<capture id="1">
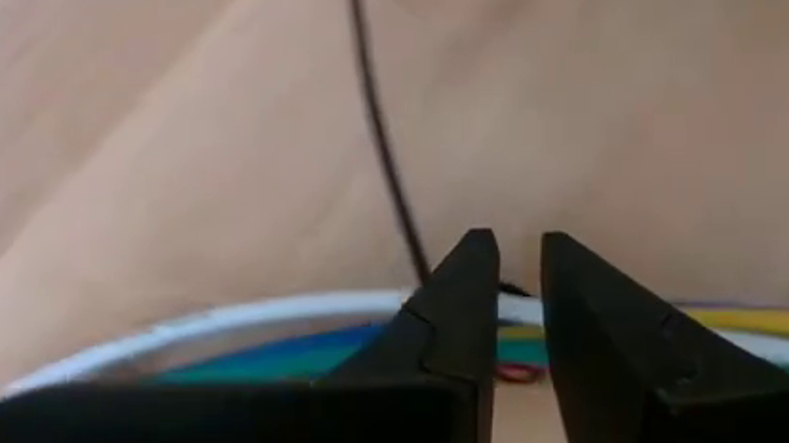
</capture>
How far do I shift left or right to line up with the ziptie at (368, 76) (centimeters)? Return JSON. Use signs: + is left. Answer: {"left_cm": 3}
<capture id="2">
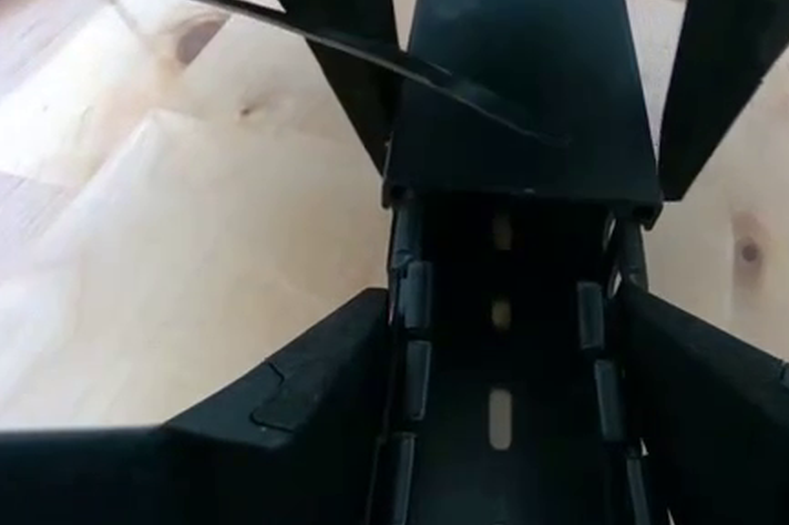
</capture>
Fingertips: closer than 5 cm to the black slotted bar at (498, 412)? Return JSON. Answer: {"estimate": true}
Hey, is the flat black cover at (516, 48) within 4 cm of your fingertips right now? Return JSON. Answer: {"estimate": false}
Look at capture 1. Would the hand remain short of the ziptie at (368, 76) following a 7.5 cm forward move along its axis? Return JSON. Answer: {"estimate": false}
